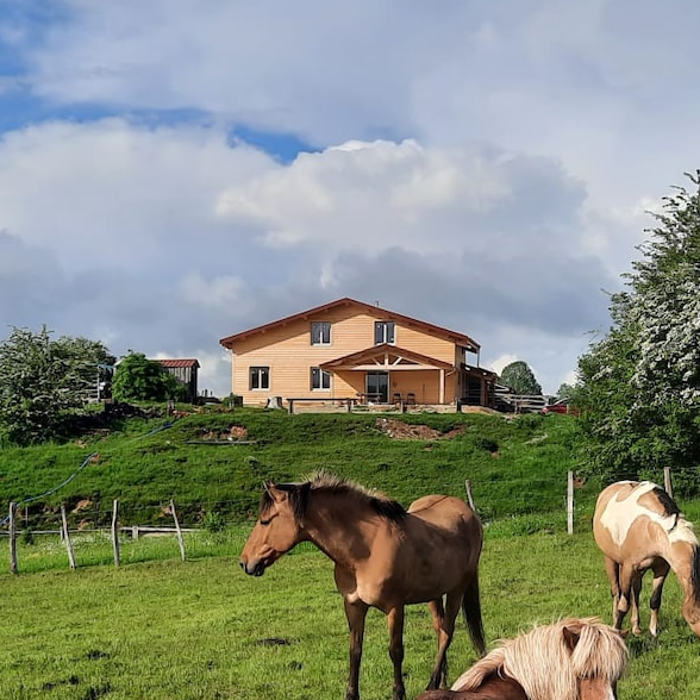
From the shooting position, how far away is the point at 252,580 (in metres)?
19.0

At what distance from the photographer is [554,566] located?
17422 millimetres

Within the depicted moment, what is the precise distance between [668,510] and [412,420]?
35697 mm

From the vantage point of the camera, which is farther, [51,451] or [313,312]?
[313,312]

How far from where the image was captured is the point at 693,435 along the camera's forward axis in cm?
2729

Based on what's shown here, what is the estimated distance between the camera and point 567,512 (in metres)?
24.3

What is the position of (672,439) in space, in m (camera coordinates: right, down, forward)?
(10.13, 2.89, 27.31)

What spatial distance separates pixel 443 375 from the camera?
5540cm

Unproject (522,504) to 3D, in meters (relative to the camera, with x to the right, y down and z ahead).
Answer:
(6.01, 5.44, 30.21)

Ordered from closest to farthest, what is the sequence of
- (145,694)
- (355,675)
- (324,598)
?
1. (355,675)
2. (145,694)
3. (324,598)

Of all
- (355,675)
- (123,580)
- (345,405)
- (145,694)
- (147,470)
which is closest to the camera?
(355,675)

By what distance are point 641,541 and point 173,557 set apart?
15.9 m

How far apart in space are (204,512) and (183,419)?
15599 mm

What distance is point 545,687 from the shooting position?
5.15 metres

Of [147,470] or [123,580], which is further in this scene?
[147,470]

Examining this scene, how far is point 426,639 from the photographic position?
1166 cm

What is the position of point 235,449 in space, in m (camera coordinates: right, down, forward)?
(-5.27, 4.71, 40.67)

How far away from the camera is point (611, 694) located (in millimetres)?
5003

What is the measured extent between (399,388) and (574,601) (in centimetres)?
4285

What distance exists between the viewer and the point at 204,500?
109ft

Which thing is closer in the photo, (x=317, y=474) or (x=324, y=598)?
(x=317, y=474)

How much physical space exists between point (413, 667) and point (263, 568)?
105 inches

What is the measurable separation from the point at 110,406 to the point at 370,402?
1543 centimetres
